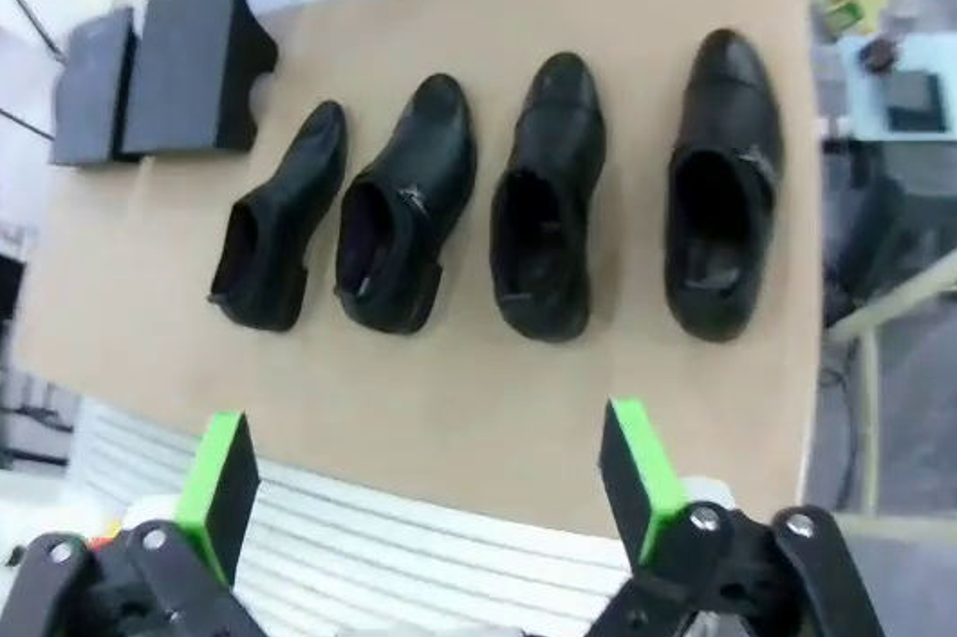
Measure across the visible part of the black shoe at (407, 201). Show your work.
Real size ≈ 10.3 cm
Edge pixels: (352, 182), (457, 218)
Size in pixels = √((457 − 352)² + (218 − 182)²) = 111 px
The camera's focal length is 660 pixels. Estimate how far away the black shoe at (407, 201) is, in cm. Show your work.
Distance from the camera = focal length × real size ÷ size in pixels = 660 × 10.3 ÷ 111 = 61.2 cm
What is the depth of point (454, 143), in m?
0.631
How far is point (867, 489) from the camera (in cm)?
88.5
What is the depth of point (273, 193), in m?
0.647
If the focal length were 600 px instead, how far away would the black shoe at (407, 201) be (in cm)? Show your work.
Distance from the camera = focal length × real size ÷ size in pixels = 600 × 10.3 ÷ 111 = 55.7 cm
